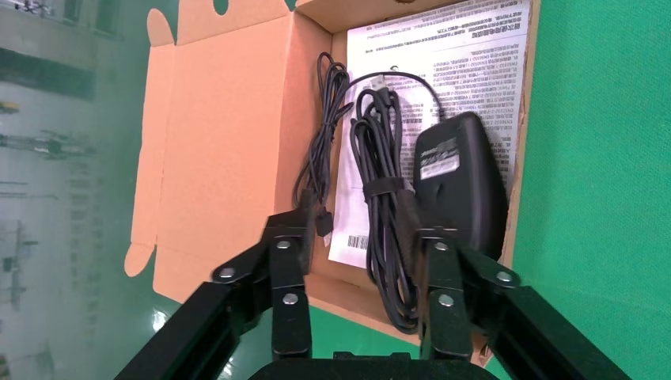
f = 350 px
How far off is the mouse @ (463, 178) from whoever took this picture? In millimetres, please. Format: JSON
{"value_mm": 207}

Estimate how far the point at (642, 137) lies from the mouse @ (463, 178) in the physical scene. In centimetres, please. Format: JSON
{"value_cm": 9}

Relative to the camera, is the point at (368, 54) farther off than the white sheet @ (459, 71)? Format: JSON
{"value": true}

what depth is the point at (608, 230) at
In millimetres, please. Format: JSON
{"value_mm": 185}

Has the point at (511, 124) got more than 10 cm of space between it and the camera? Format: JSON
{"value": true}

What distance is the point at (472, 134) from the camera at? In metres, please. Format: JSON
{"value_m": 0.21}

